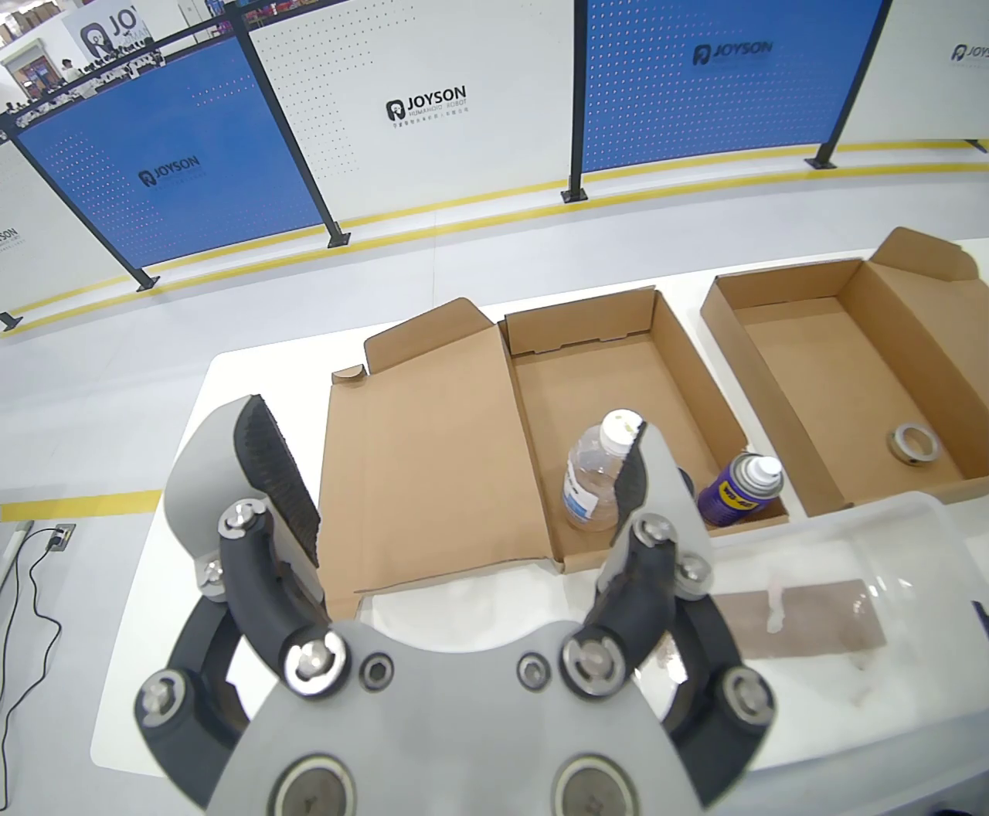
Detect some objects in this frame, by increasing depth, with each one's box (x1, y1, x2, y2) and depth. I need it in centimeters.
1. clear plastic bottle: [562, 409, 642, 532]; 29.7 cm
2. purple spray can: [698, 453, 783, 527]; 30.6 cm
3. open cardboard box: [318, 289, 746, 618]; 43.2 cm
4. blue partition panel: [583, 0, 882, 172]; 171.3 cm
5. white partition panel: [252, 0, 573, 219]; 178.6 cm
6. blue partition panel: [21, 39, 321, 267]; 189.5 cm

